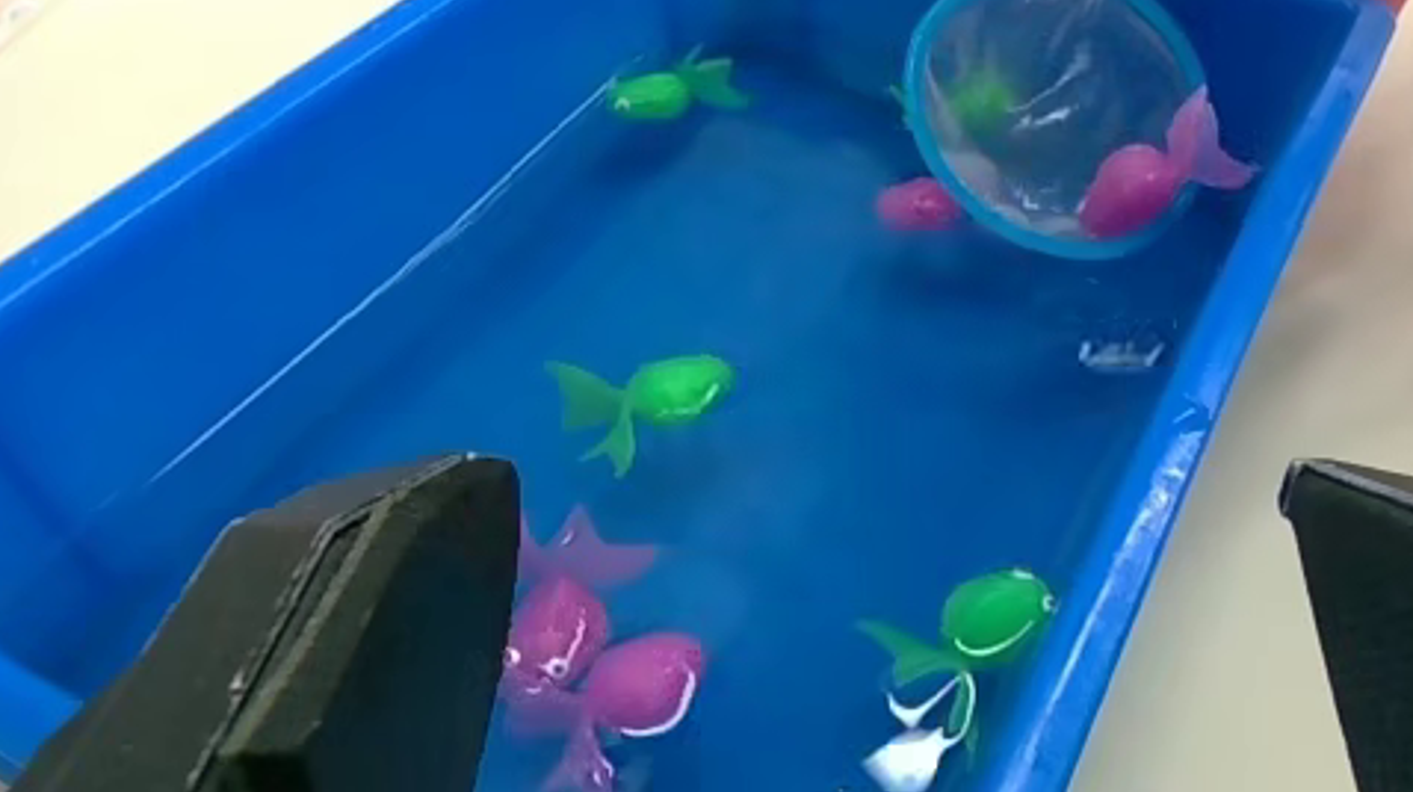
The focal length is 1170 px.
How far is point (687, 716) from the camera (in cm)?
21.4
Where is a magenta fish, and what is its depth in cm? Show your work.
Location: (642, 687)
Edge pixels: (545, 790), (672, 634)
Apparent span = √((672 − 545)² + (790 − 634)²) = 201 px
Actual span ≈ 3.6 cm
Distance = focal length × actual span ÷ apparent span = 1170 × 3.6 ÷ 201 = 21.0 cm
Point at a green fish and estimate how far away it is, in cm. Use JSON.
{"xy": [702, 81], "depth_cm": 33.3}
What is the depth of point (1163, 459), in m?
0.194
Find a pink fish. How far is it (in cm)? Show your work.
Location: (1142, 178)
Edge pixels: (1082, 225), (1217, 140)
Apparent span = √((1217 − 1082)² + (225 − 140)²) = 160 px
Actual span ≈ 3.8 cm
Distance = focal length × actual span ÷ apparent span = 1170 × 3.8 ÷ 160 = 27.8 cm
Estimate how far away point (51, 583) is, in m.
0.210
